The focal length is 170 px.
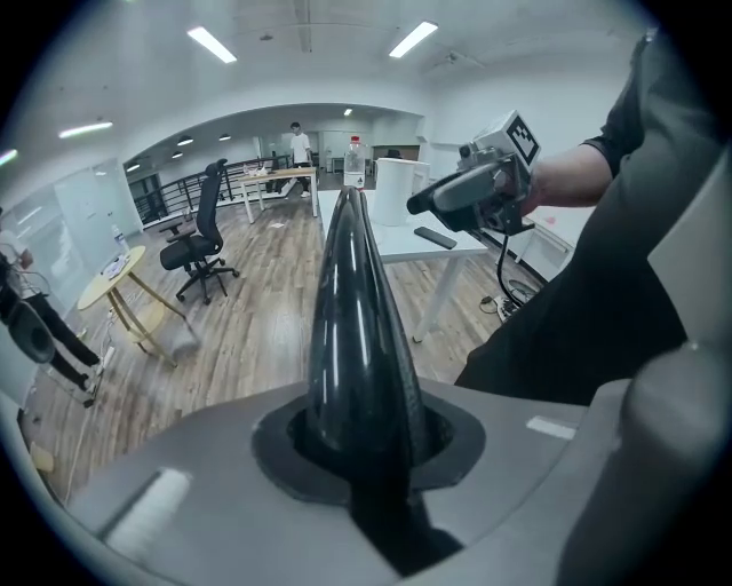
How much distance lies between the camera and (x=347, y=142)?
4.416 meters

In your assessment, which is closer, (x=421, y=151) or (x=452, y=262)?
(x=452, y=262)

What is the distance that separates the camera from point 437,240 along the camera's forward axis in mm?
533

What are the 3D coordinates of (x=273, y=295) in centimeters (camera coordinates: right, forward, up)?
(-74.8, 133.7, -6.1)

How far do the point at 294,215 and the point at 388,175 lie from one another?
2.661 m

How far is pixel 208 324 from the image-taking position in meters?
1.058

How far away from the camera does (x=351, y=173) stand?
24.27 inches

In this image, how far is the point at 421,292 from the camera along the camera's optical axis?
1.436m

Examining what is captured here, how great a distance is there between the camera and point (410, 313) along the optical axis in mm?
1273

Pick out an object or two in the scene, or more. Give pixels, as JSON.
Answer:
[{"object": "glossy black frame tube", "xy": [356, 333]}]

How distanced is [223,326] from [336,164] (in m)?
5.788

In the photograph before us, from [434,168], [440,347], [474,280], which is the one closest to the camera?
[440,347]

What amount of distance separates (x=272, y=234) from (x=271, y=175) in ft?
2.891

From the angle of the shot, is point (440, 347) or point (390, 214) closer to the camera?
point (390, 214)

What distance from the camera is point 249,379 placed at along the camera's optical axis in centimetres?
83.1

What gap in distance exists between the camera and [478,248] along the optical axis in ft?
1.753

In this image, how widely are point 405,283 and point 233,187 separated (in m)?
4.750

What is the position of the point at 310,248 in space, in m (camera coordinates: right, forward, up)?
(-0.617, 1.914, 0.457)
